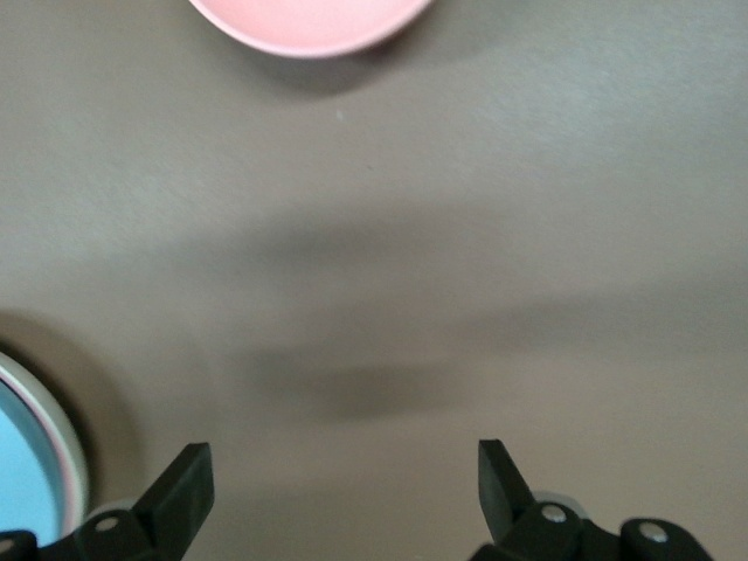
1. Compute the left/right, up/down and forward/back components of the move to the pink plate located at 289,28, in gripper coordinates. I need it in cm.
2.8 left; 16.8 up; 5.9 forward
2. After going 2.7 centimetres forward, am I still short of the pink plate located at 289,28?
Yes.
